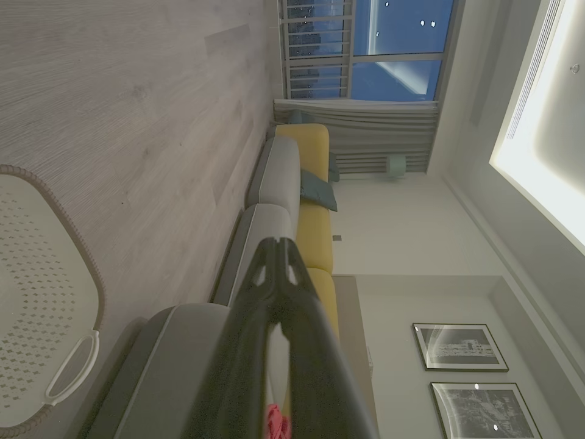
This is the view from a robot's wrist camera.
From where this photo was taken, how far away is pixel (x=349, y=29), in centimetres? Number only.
367.8
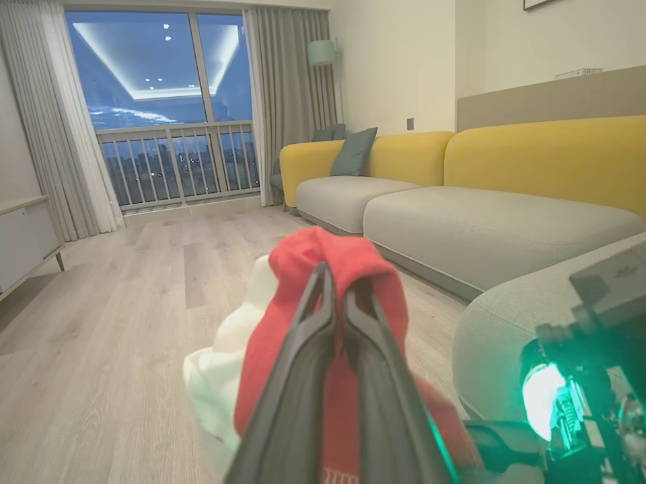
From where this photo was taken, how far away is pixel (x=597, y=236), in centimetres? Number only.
95.3
